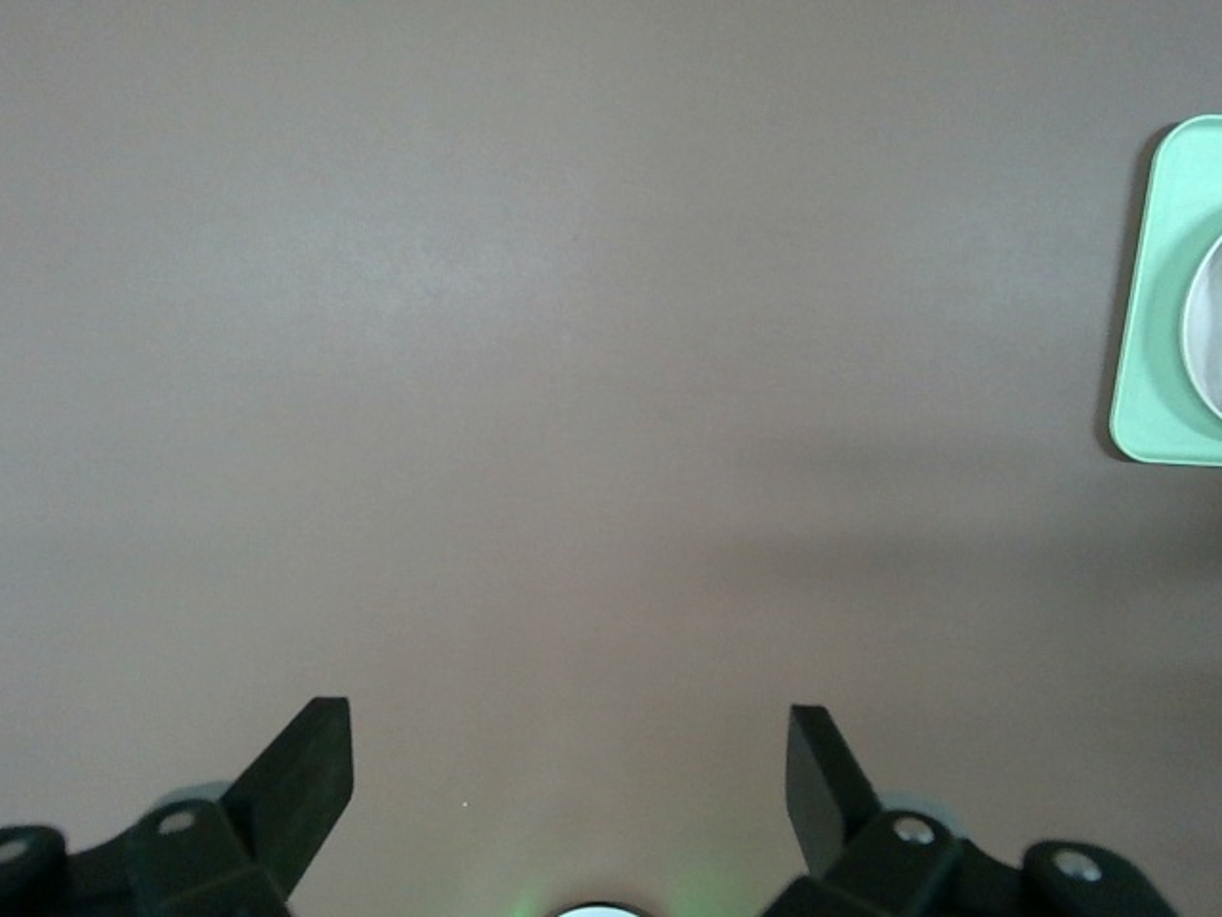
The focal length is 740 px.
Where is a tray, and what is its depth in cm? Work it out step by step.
Pixel: (1165, 425)
Edge pixels: (1166, 138), (1166, 463)
Size in pixels = 463 - 138 = 325 px
Actual size ≈ 25.2 cm
Distance from the camera = focal length · actual size / size in pixels = 740 · 25.2 / 325 = 57.4 cm
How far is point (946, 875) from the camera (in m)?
0.10
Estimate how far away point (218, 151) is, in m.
0.59
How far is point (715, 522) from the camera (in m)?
0.62
